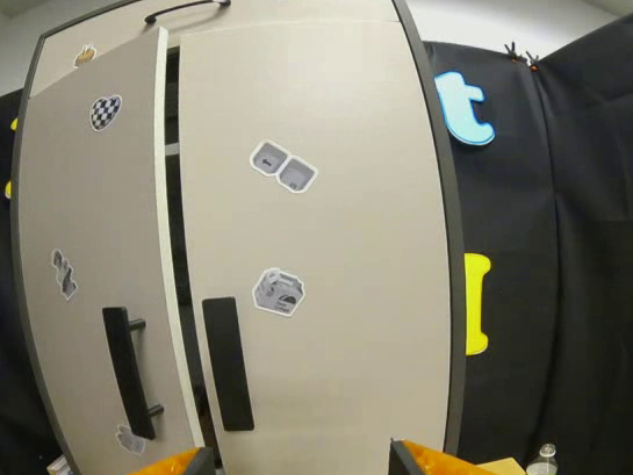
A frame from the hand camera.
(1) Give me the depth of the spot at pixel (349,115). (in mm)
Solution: 361
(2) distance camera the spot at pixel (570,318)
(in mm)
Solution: 934
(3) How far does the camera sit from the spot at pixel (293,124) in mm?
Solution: 357
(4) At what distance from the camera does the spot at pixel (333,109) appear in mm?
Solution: 361
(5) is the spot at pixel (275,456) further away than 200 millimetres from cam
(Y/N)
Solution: Y
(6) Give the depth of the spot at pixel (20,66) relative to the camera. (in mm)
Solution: 897
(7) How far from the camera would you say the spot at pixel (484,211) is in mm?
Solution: 1006
